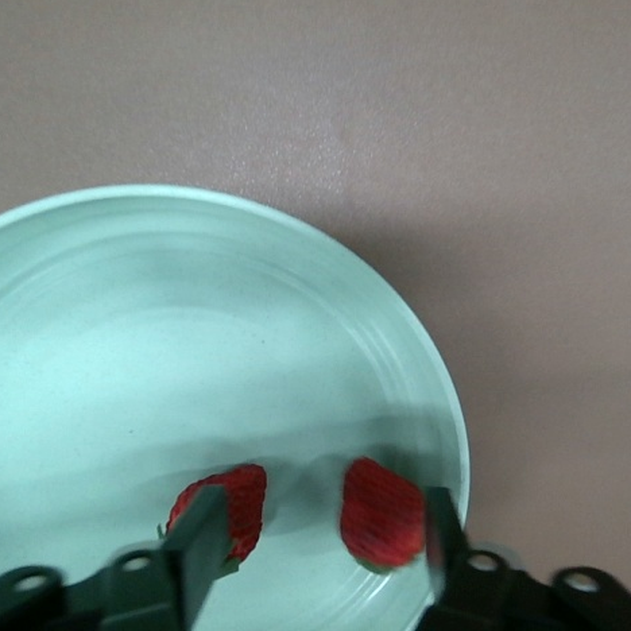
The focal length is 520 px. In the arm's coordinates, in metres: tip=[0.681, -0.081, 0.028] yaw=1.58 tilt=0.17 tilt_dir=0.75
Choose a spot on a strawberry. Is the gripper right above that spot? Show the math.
Strawberry: pixel (382, 506)
Where the gripper would land: (320, 464)
Gap right in the picture ≈ 0.020 m
Gap up in the picture ≈ -0.004 m
Picture right, in the arm's axes = (cos(yaw), sin(yaw)) = (cos(1.58), sin(1.58)) = (-0.009, 1.000)
Picture up, in the arm's axes = (-sin(yaw), cos(yaw)) = (-1.000, -0.009)
Move = gap right × picture right + gap up × picture up = 0.020 × (-0.009, 1.000) + (-0.004) × (-1.000, -0.009) = (0.004, 0.020) m
New position = tip + move = (0.681, -0.081) + (0.004, 0.020) = (0.685, -0.061) m
Distance to move = √(0.004² + 0.020²) = 0.02040 m
Lined up (within 0.02 m)? 0.02040 ≥ 0.02, so no
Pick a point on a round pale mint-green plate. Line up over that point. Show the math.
Round pale mint-green plate: pixel (130, 341)
Where the gripper would land: (320, 464)
Gap right in the picture ≈ -0.063 m
Gap up in the picture ≈ 0.051 m
Picture right, in the arm's axes = (cos(yaw), sin(yaw)) = (cos(1.58), sin(1.58)) = (-0.009, 1.000)
Picture up, in the arm's axes = (-sin(yaw), cos(yaw)) = (-1.000, -0.009)
Move = gap right × picture right + gap up × picture up = -0.063 × (-0.009, 1.000) + 0.051 × (-1.000, -0.009) = (-0.050, -0.063) m
New position = tip + move = (0.681, -0.081) + (-0.050, -0.063) = (0.631, -0.144) m
Distance to move = √((-0.050)² + (-0.063)²) = 0.080 m
Lined up before the move (within 0.02 m)? 0.080 ≥ 0.02, so no
